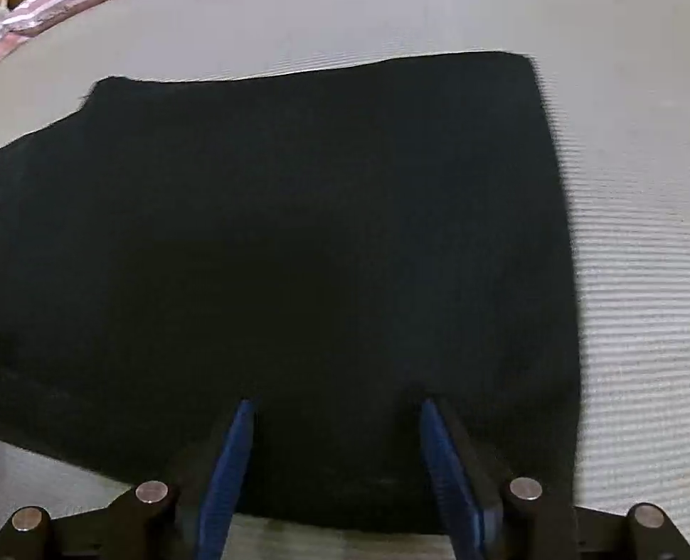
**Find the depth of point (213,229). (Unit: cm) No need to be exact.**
18 centimeters

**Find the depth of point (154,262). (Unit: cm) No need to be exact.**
17 centimeters

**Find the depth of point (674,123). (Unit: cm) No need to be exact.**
18 centimeters

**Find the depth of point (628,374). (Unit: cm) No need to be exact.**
13 centimeters

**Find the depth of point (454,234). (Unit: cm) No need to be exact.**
16 centimeters

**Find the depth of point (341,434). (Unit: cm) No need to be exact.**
13 centimeters

